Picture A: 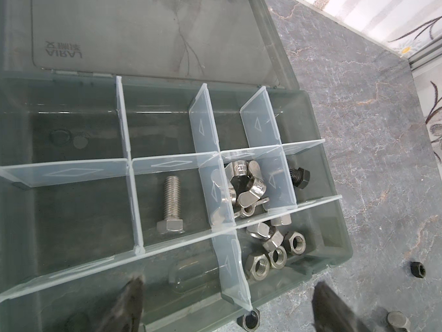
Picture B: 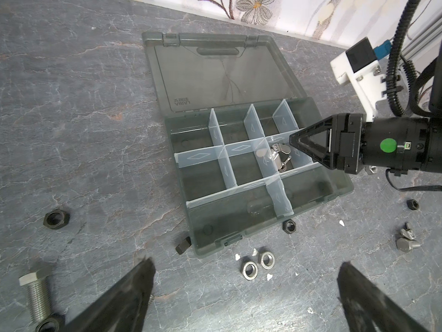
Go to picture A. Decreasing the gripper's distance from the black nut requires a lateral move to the right.
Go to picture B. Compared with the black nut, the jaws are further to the right in the image.
